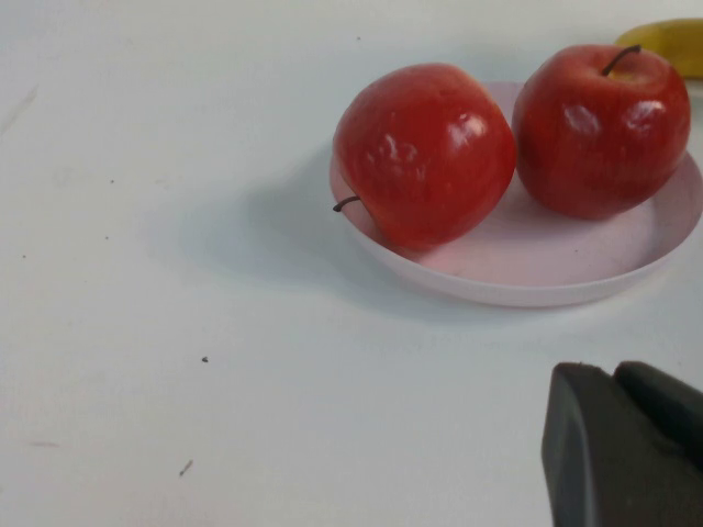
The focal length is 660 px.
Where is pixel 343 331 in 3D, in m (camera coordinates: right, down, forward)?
(-0.002, 0.026, 0.293)

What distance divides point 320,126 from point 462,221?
0.169 meters

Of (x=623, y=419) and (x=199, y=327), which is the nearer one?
(x=623, y=419)

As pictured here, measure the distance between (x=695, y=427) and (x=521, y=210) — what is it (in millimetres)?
266

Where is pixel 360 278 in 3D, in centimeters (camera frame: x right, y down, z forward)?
(0.7, 0.3, 31.8)

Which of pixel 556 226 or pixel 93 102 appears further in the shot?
pixel 93 102

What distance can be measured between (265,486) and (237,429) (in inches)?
1.10

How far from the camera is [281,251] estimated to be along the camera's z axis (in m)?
0.336

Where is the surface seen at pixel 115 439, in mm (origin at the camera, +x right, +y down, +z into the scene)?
(-90, 65, 260)

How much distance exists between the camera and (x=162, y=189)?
0.384m

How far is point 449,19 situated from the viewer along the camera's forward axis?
0.532m

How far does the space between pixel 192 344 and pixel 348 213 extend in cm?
9.9

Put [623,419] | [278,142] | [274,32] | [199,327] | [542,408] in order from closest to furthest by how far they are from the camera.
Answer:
[623,419] → [542,408] → [199,327] → [278,142] → [274,32]

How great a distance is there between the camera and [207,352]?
0.950 ft

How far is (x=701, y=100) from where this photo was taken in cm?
40.9

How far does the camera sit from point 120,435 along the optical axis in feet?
0.857

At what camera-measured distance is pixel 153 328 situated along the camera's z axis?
0.303m

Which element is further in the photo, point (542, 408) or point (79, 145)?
point (79, 145)

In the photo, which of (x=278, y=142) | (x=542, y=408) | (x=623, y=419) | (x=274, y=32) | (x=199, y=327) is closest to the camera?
(x=623, y=419)

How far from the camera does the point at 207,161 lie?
0.402m

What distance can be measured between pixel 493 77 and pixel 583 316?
0.740ft

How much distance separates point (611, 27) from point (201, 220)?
346 mm

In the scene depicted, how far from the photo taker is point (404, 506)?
23.1 centimetres
